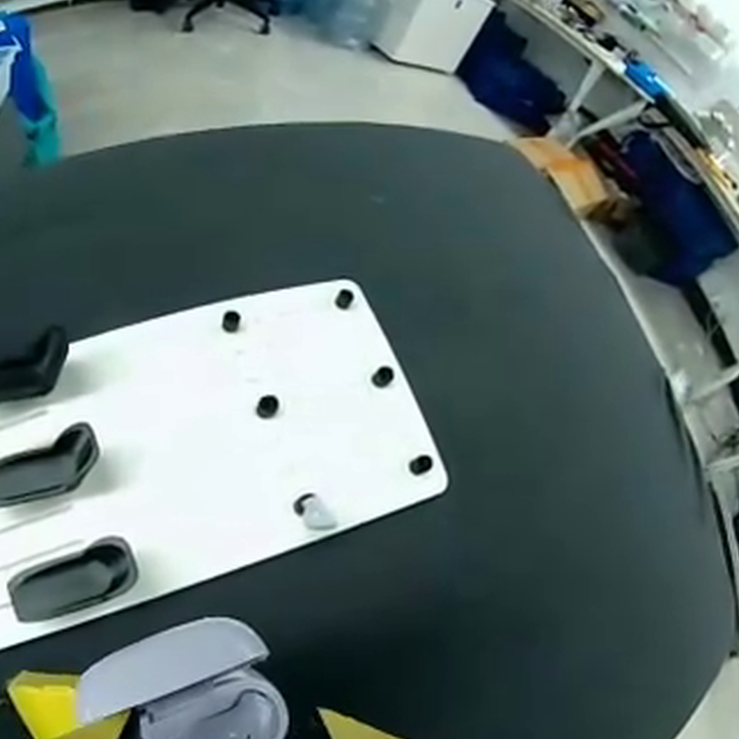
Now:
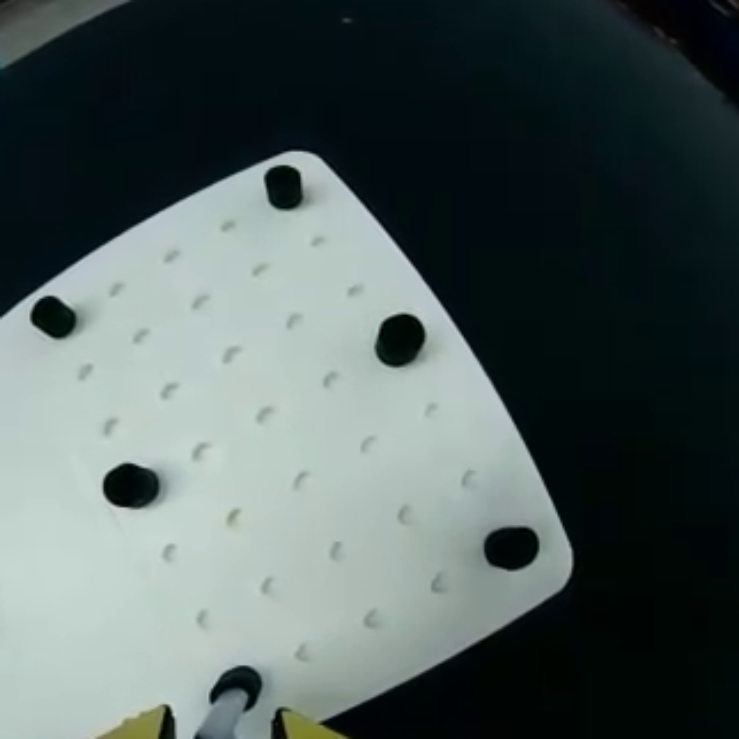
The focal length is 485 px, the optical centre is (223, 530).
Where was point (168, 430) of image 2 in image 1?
[283, 389]
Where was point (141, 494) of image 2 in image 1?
[270, 412]
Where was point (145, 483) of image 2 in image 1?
[274, 407]
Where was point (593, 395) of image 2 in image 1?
[463, 417]
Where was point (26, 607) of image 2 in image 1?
[191, 457]
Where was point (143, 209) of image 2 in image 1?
[269, 283]
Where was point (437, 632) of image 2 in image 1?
[391, 497]
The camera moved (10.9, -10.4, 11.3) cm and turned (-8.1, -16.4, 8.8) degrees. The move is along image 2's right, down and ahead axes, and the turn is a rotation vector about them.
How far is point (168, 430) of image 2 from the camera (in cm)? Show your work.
In image 1: (283, 389)
Lens distortion: small
With the camera's turn undone = (283, 389) rotated by (8.1, 16.4, -8.8) degrees = (409, 276)
Disparity in x = 409 − 168 = 241 px
Pixels from centre = 409 − 223 = 186 px
Depth = (focal length × move right − pixels from centre × move ahead) ÷ disparity = (485 × 10.9 − 186 × 11.3) ÷ 241 = (5286.5 − 2101.8) ÷ 241 = 3184.7 ÷ 241 = 13.2 cm
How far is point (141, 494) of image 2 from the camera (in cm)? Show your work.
In image 1: (270, 412)
Lens distortion: small
With the camera's turn undone = (270, 412) rotated by (8.1, 16.4, -8.8) degrees = (397, 307)
Disparity in x = 397 − 141 = 256 px
Pixels from centre = 397 − 223 = 174 px
Depth = (focal length × move right − pixels from centre × move ahead) ÷ disparity = (485 × 10.9 − 174 × 11.3) ÷ 256 = (5286.5 − 1966.2) ÷ 256 = 3320.3 ÷ 256 = 13.0 cm
